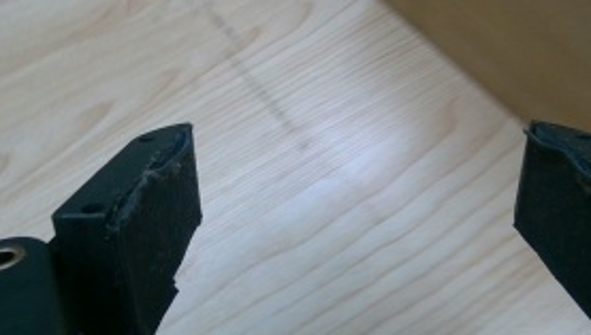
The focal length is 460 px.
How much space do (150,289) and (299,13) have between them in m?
0.200

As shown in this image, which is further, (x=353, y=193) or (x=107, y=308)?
(x=353, y=193)

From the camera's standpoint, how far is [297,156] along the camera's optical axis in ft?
0.667

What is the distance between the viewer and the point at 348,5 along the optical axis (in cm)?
25.0

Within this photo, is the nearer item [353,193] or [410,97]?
[353,193]

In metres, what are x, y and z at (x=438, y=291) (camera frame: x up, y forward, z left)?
(-0.046, 0.168, -0.053)

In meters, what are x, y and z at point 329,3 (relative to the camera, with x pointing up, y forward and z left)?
(0.090, 0.252, -0.019)

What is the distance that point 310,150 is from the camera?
0.204 metres

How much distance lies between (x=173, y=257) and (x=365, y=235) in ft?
0.351

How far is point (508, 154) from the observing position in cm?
19.5

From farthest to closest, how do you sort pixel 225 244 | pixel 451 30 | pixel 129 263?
pixel 451 30, pixel 225 244, pixel 129 263

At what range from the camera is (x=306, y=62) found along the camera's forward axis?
23.1 centimetres

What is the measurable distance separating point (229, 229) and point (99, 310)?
0.373ft

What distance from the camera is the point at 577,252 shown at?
80 mm

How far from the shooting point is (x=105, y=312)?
0.075 m

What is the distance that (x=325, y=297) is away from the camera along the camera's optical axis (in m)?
0.171

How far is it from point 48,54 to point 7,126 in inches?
1.81

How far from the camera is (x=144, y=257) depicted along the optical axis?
78 mm

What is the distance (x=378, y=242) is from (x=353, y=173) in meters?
0.032

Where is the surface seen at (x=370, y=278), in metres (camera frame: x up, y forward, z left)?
(-0.042, 0.173, -0.028)

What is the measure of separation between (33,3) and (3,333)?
0.868ft

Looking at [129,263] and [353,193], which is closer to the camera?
[129,263]

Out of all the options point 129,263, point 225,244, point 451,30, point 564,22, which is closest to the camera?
point 129,263
